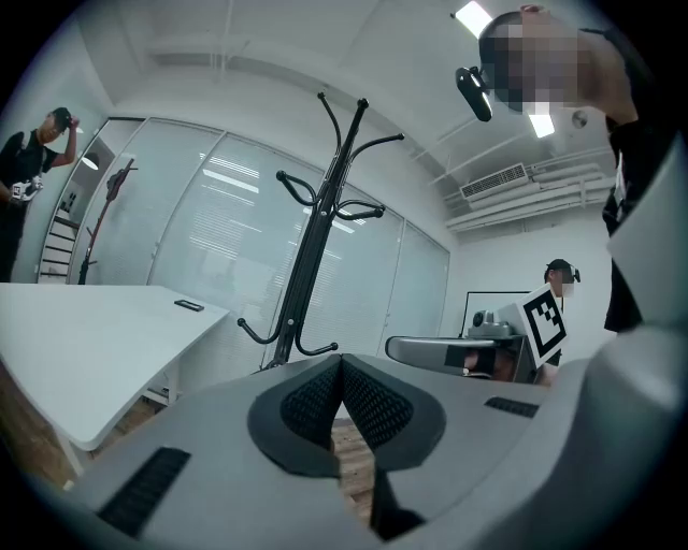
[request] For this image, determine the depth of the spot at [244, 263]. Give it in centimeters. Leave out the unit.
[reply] 108.5
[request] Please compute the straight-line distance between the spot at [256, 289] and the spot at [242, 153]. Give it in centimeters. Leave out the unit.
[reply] 116.9
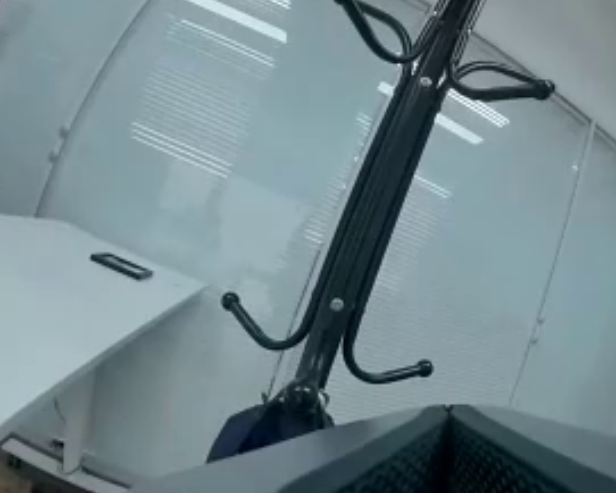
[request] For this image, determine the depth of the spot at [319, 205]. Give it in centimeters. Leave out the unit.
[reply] 128.6
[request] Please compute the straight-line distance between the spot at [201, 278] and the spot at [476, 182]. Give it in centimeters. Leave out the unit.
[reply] 111.6
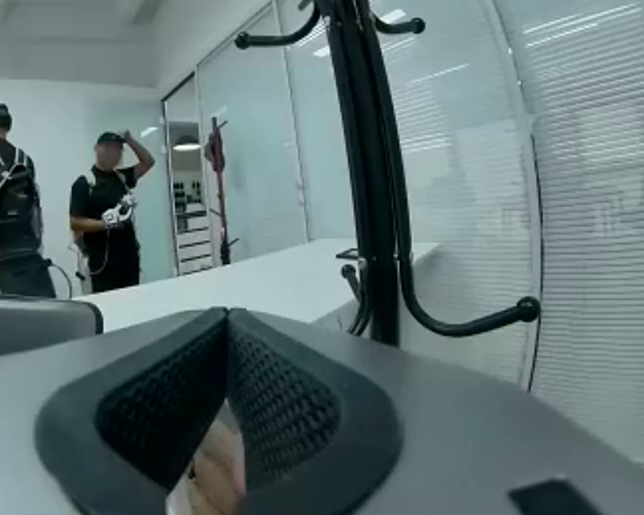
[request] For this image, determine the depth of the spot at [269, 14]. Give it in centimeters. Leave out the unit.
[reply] 137.8
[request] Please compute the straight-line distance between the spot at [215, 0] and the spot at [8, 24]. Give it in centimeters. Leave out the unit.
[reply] 206.0
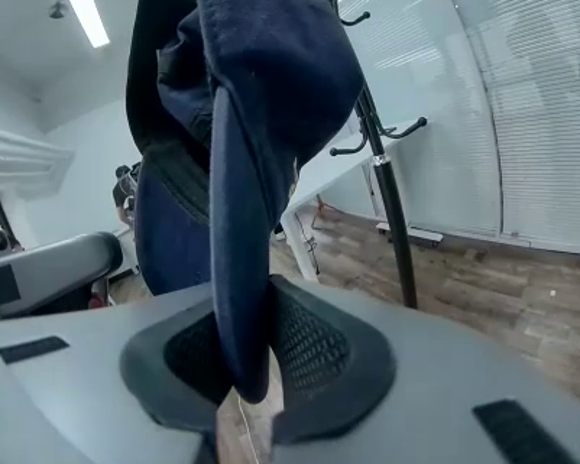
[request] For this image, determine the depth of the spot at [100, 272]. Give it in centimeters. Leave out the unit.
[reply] 9.9
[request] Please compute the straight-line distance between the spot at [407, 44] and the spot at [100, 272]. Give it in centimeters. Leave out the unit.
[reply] 154.8
